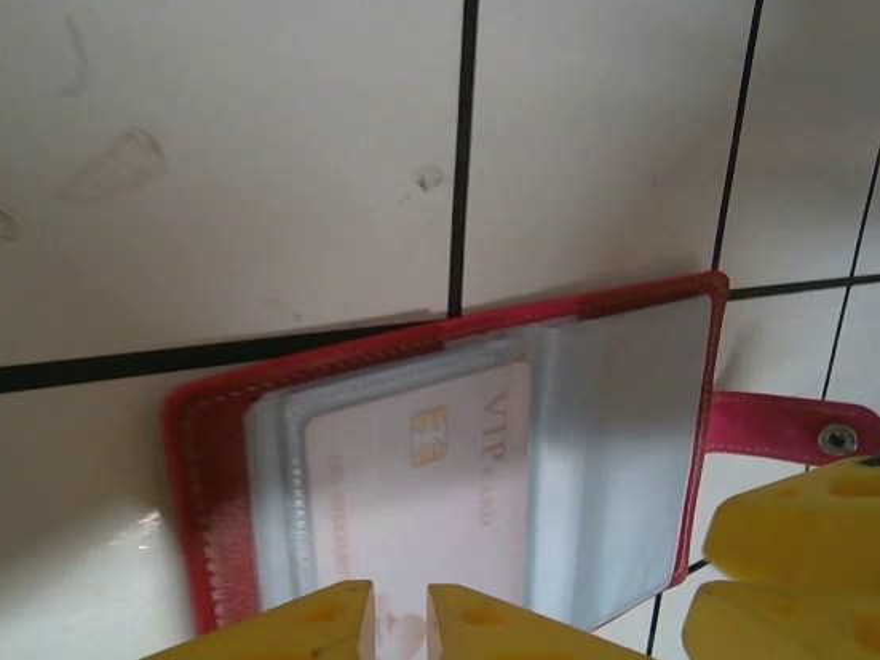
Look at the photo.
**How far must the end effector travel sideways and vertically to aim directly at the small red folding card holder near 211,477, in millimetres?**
31 mm left; 13 mm up

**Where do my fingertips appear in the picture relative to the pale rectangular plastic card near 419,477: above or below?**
below

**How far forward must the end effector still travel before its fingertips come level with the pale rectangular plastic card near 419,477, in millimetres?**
37 mm

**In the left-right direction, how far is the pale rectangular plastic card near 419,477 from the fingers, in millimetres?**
4 mm right

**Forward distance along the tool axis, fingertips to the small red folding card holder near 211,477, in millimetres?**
17 mm

